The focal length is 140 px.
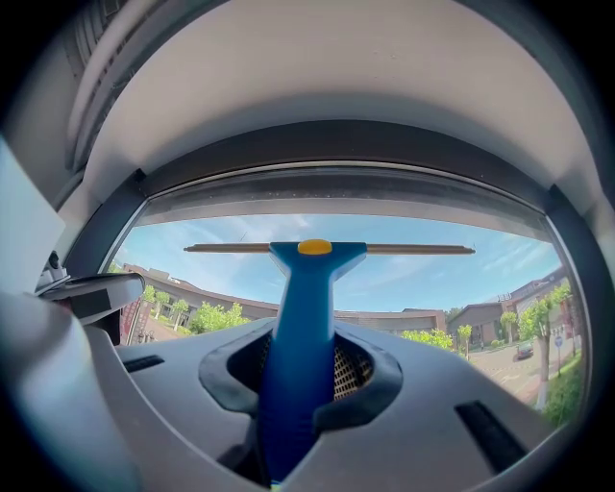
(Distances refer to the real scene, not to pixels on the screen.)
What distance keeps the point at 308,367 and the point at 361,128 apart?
37.2 cm

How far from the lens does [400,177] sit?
10.31 inches

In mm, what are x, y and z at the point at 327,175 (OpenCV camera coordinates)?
(53, -163, 294)

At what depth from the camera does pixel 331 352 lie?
2.75 inches

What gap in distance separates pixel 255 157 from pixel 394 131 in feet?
1.008

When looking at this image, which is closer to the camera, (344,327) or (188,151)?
(344,327)

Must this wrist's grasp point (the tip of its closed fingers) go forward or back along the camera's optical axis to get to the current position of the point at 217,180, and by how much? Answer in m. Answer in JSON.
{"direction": "forward", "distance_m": 0.223}

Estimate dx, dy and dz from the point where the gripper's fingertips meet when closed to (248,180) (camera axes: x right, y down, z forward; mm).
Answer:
(-127, -224, 218)

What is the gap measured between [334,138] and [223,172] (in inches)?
10.78

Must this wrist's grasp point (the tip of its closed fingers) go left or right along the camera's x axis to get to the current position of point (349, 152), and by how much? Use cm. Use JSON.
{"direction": "right", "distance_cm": 10.1}

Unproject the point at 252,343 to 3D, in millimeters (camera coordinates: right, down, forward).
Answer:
(-27, 49, 66)

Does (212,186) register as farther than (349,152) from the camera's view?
Yes

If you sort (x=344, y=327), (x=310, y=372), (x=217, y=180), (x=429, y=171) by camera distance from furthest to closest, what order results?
(x=217, y=180) > (x=429, y=171) > (x=344, y=327) > (x=310, y=372)

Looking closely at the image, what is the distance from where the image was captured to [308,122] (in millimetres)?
247

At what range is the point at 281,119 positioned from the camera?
9.63 inches

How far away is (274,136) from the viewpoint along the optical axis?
0.268 meters

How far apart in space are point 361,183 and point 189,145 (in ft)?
1.536

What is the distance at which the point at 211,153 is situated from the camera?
299mm

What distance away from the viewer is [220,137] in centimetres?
27.9

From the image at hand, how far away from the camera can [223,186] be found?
1.144ft

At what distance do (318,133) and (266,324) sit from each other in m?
0.339

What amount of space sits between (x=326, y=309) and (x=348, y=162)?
0.956 ft

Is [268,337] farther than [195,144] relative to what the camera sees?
No

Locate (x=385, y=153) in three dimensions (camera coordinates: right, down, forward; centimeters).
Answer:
(16.8, -19.6, 23.8)

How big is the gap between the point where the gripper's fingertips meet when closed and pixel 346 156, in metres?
0.300

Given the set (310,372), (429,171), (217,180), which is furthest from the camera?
(217,180)

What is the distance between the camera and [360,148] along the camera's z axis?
246 millimetres
